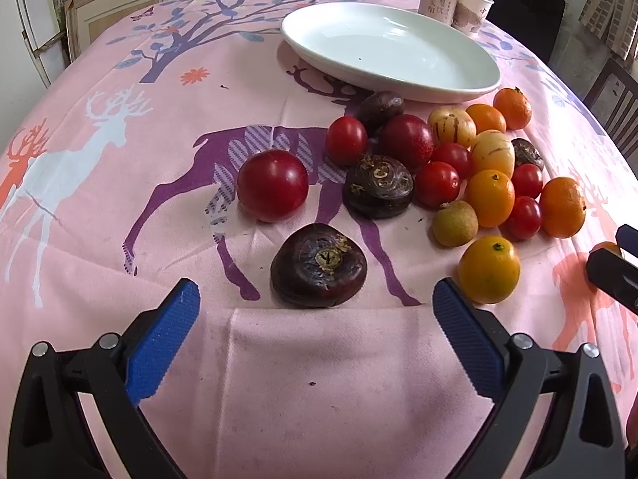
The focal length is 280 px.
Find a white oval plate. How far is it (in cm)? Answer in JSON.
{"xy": [371, 46], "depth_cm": 30.2}
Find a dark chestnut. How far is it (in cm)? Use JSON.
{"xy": [379, 107], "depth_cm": 18.2}
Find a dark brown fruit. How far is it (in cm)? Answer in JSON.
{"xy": [318, 268], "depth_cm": 13.1}
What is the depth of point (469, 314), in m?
0.081
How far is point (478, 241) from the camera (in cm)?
13.3
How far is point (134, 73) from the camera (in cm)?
27.1
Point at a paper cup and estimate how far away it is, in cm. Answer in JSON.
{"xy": [472, 9], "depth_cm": 35.5}
